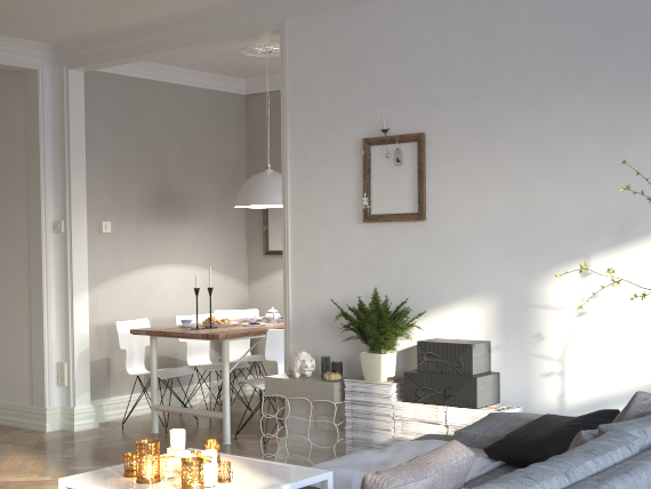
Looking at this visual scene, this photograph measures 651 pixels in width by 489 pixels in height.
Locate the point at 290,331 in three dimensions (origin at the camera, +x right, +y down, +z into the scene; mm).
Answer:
(-209, 521, 6025)

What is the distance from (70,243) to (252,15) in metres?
2.25

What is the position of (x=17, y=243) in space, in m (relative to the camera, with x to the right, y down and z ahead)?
(-2.28, -0.01, 7.39)

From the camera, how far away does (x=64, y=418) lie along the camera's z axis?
725 centimetres

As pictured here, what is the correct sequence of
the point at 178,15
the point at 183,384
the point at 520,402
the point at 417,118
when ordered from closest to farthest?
the point at 520,402, the point at 417,118, the point at 178,15, the point at 183,384

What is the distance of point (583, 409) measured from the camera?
4964 millimetres

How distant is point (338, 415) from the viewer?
5.83 meters

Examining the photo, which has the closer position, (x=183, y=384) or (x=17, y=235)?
(x=17, y=235)

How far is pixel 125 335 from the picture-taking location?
24.3 feet

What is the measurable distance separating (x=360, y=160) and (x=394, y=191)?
29 centimetres

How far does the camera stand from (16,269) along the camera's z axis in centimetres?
740

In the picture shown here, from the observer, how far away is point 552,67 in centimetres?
506

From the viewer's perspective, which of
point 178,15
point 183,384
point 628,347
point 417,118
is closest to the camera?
point 628,347

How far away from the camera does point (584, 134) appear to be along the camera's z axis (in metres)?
4.96

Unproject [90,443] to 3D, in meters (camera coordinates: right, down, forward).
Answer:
(-1.59, 1.35, 6.72)

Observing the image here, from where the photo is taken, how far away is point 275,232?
8825 mm

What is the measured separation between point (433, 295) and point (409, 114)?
3.22 feet

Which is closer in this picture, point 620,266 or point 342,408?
point 620,266

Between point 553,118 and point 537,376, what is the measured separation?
4.18 feet

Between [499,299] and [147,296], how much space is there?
3.64 m

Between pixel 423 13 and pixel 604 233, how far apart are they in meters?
1.54

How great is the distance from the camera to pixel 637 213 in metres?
4.81

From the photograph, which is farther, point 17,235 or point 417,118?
point 17,235
